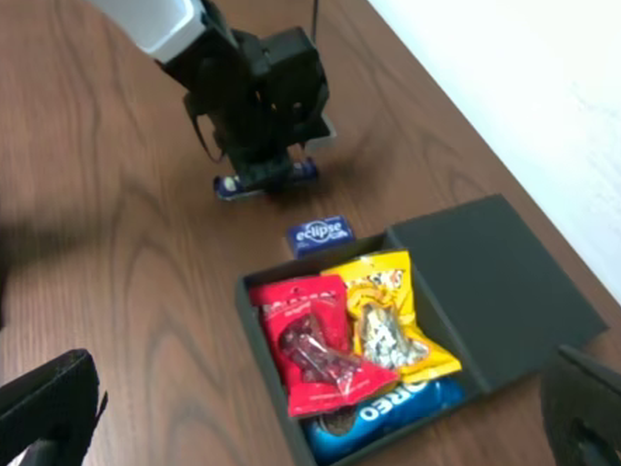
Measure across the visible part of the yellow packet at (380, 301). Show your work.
Real size ≈ 14.5 cm
Edge pixels: (360, 258), (419, 381)
Apparent size = sqrt((419 - 360)^2 + (381 - 258)^2) = 136 px
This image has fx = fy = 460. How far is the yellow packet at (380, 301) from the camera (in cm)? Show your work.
Depth = focal length * real size / apparent size = 460 * 14.5 / 136 = 49.0 cm
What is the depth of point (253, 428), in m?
0.46
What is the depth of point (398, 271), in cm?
50.7
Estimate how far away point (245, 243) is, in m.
0.58
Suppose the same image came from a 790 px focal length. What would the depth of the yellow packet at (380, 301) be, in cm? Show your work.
Depth = focal length * real size / apparent size = 790 * 14.5 / 136 = 84.2 cm
